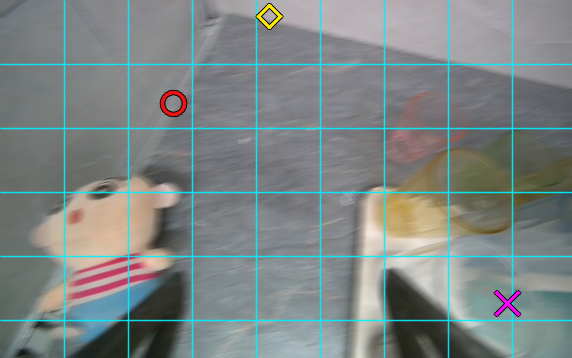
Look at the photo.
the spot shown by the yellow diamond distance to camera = 0.499 m
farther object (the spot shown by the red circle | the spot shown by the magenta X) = the spot shown by the red circle
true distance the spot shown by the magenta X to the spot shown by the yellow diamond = 0.616 m
